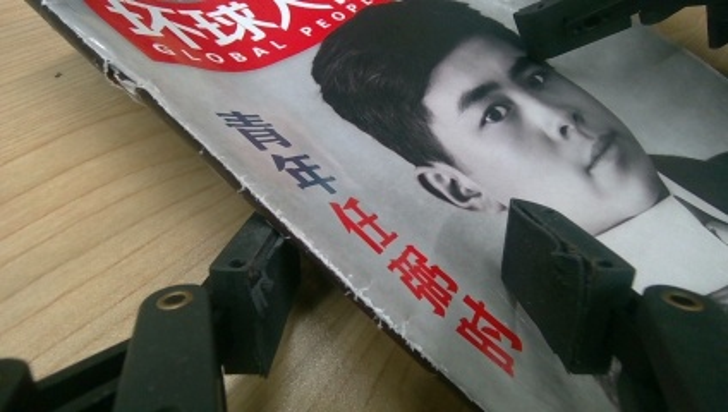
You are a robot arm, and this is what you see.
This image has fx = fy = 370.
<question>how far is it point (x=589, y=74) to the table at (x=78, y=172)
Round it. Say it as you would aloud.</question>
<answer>Eight inches</answer>
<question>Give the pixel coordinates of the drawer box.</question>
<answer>Not in the image</answer>
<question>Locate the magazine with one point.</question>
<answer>(x=404, y=181)</answer>
